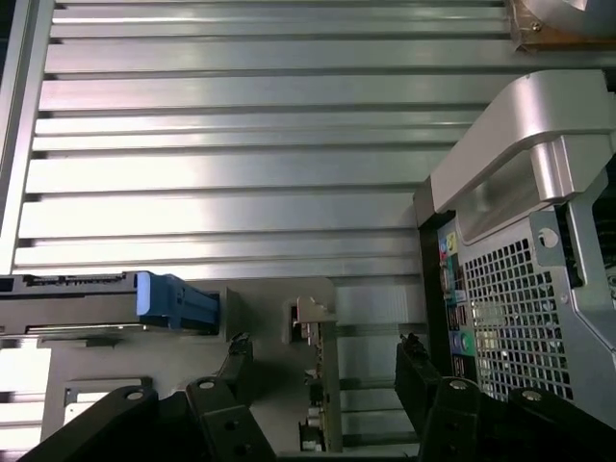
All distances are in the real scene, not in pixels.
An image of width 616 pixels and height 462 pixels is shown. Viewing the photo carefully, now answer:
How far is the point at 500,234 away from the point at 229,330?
7.25 inches

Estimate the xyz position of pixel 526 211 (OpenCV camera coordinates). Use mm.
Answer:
(109, -12, 187)

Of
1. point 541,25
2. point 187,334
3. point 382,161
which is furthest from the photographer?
point 541,25

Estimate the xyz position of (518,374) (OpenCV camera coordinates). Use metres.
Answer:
(0.110, 0.073, 0.196)

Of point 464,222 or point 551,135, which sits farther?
point 464,222

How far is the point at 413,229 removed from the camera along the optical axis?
32.2cm

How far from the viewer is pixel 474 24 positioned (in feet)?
1.236

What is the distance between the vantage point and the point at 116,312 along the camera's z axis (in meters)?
0.149

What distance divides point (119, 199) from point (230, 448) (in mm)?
299

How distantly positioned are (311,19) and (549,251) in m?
0.328

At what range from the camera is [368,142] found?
0.342 metres

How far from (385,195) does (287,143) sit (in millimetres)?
99

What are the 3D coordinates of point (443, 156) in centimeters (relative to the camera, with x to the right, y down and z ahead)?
(12.2, -7.1, 33.9)

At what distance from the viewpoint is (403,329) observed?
30.1 centimetres

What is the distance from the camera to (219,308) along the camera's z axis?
25.9 cm

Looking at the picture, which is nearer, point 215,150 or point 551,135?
point 551,135

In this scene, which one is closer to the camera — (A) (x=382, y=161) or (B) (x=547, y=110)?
(B) (x=547, y=110)

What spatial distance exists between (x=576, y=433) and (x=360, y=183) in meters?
0.267

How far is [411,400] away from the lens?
12.6 cm

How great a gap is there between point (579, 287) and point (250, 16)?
1.214 feet

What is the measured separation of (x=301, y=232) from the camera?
1.053ft

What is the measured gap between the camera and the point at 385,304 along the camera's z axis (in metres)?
0.306

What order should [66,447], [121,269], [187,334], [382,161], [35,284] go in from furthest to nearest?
[382,161] → [121,269] → [187,334] → [35,284] → [66,447]
